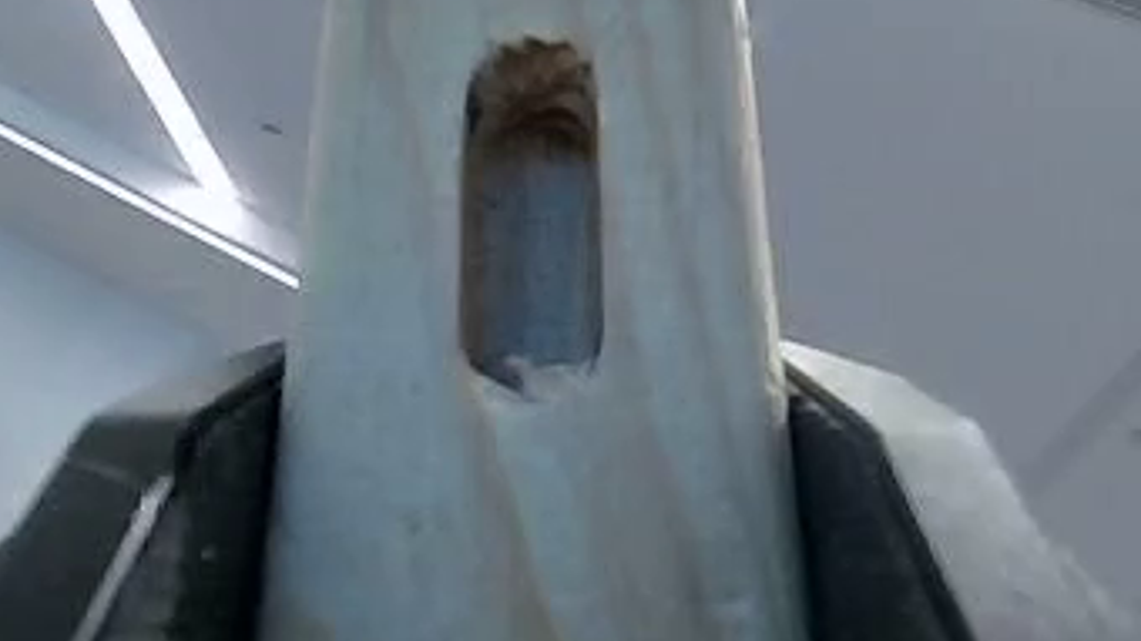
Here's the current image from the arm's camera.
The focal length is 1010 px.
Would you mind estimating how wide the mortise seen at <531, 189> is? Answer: 12 millimetres
